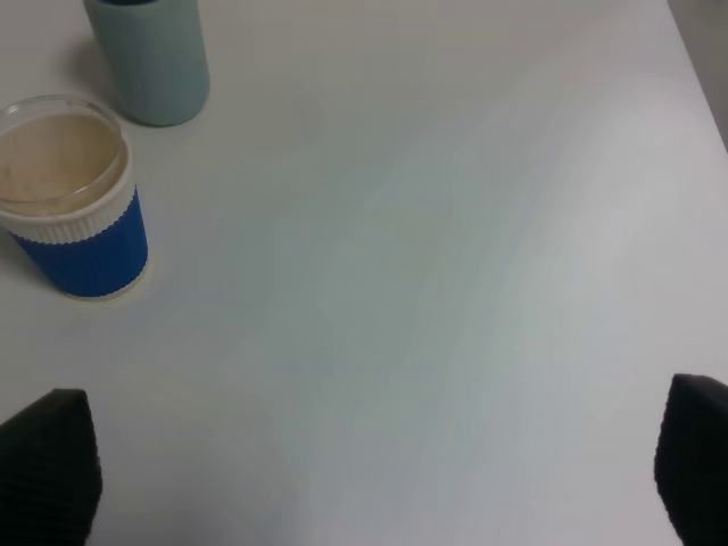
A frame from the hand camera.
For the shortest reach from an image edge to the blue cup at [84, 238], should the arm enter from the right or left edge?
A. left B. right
A.
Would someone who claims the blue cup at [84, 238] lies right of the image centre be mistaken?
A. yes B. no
A.
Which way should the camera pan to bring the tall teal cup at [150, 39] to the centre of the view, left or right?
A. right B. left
B.
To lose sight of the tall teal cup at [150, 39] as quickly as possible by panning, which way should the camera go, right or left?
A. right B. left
A.
